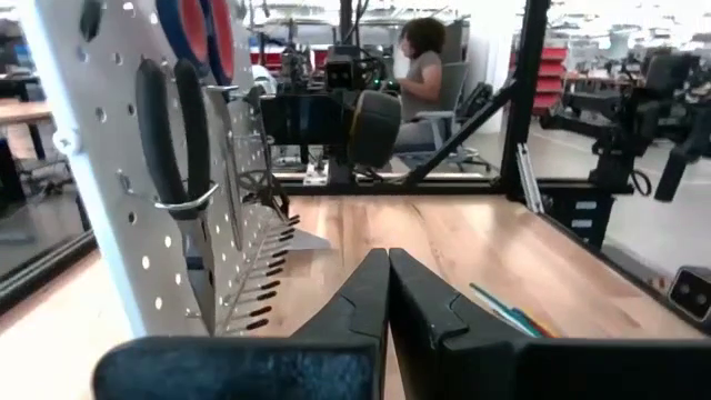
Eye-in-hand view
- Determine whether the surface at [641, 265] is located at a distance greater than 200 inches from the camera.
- no
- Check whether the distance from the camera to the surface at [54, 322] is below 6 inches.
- no
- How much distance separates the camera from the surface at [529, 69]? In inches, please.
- 27.7 inches
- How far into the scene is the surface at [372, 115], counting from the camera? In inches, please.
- 15.5 inches
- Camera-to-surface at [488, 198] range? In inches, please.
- 30.3 inches
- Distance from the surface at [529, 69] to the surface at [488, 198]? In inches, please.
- 10.6 inches
